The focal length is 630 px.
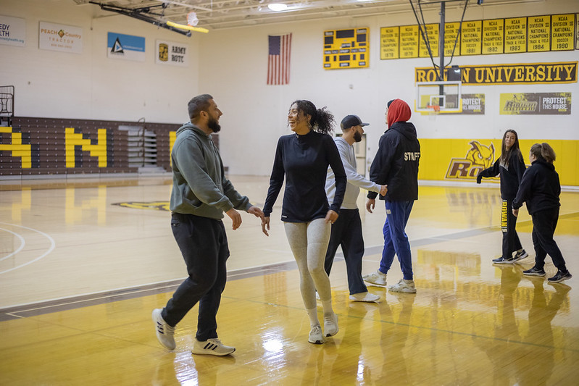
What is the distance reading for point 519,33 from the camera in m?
24.6

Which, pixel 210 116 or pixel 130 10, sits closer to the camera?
pixel 210 116

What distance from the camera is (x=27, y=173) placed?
25891mm

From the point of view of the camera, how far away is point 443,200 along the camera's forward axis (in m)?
18.8

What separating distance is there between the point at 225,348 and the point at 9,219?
9428 mm

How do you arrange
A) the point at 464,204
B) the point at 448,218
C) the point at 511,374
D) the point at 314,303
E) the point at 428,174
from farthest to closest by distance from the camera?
the point at 428,174
the point at 464,204
the point at 448,218
the point at 314,303
the point at 511,374

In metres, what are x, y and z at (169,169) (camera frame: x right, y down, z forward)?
(-6.00, -1.16, 31.53)

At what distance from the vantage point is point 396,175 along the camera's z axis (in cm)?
661

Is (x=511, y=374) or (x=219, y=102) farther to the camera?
(x=219, y=102)

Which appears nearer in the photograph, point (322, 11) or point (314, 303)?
point (314, 303)

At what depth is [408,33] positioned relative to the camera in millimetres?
27047

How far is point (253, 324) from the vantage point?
212 inches

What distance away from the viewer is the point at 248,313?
572cm

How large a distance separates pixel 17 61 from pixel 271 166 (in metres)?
12.2

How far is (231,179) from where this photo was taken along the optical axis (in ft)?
91.2

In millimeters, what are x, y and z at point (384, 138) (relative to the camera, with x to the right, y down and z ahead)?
(1007, -577, 6672)

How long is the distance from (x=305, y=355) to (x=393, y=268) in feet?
12.8

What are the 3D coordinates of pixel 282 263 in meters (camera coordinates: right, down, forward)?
(-0.09, 0.94, 8.30)

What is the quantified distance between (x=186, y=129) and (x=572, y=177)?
2276 cm

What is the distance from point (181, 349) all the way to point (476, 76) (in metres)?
23.3

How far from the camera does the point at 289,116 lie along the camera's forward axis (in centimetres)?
489

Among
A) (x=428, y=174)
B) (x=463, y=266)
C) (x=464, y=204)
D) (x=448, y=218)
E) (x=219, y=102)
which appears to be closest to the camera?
(x=463, y=266)

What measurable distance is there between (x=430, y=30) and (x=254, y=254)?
791 inches
